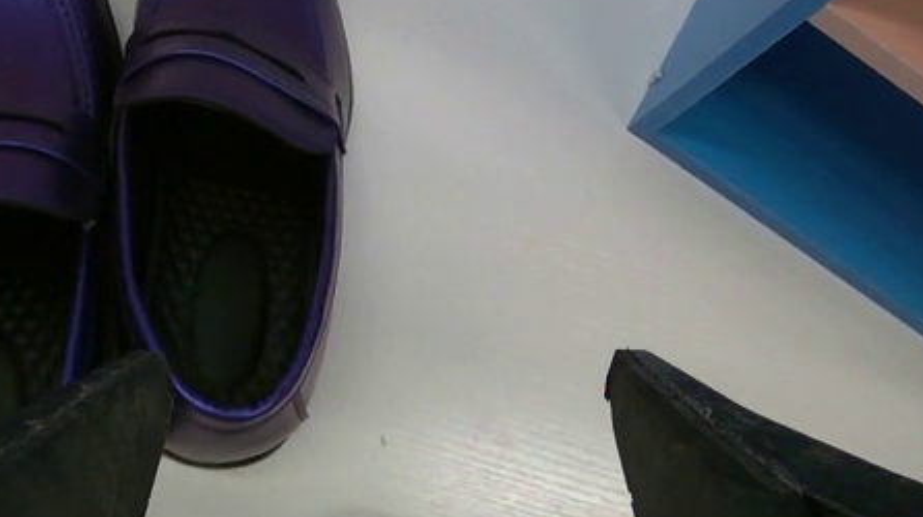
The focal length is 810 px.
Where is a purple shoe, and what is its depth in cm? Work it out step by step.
Position in the image: (232, 102)
Endpoints: (118, 138), (344, 138)
Apparent size = 344 - 118 = 226 px
Physical size: about 8.6 cm
Distance from the camera = focal length * physical size / apparent size = 810 * 8.6 / 226 = 30.8 cm
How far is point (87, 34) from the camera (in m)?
0.332
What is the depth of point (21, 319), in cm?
31.4
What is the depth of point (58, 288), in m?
0.320
